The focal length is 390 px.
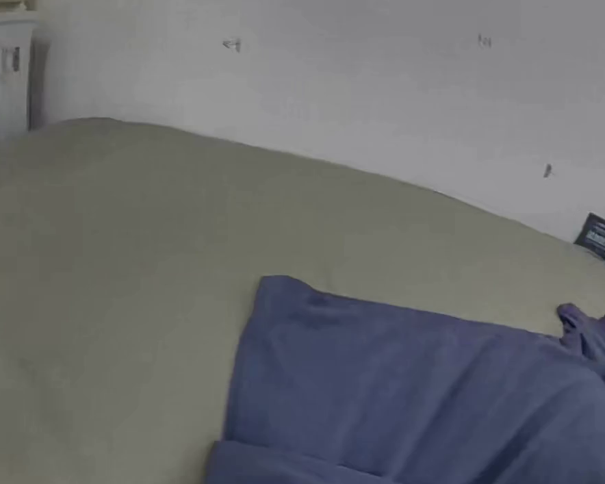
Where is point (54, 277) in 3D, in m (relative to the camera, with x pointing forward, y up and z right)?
(0.365, -0.022, -0.265)

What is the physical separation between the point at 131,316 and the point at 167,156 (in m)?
0.54

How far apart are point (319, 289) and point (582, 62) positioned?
1.08m

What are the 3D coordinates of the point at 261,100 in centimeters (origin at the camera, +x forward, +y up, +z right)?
(105.7, 39.7, -11.9)

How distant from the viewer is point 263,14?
0.96 metres

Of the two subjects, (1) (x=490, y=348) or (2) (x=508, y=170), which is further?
(2) (x=508, y=170)

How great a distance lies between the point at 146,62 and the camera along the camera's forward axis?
1.03m

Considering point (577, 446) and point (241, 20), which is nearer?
point (577, 446)

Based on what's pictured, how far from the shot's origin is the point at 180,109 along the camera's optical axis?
1083 millimetres

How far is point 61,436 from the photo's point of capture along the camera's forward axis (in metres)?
0.21

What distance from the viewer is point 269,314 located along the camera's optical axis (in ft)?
1.23

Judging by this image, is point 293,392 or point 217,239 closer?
point 293,392

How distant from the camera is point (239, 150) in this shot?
3.113ft

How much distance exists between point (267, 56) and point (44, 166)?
0.63 meters

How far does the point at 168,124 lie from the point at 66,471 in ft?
3.49

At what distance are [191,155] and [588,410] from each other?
84.3 centimetres

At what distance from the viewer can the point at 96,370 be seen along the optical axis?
10.75 inches

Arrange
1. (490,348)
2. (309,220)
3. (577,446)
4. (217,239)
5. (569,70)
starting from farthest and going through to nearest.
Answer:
1. (569,70)
2. (309,220)
3. (217,239)
4. (490,348)
5. (577,446)

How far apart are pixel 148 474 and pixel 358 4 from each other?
108.8 cm

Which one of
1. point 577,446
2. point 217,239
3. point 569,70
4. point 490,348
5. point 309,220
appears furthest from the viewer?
point 569,70

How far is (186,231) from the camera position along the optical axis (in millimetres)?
506

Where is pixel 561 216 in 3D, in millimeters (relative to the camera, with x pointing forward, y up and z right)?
(1074, 127, 817)

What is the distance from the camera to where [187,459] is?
0.22m
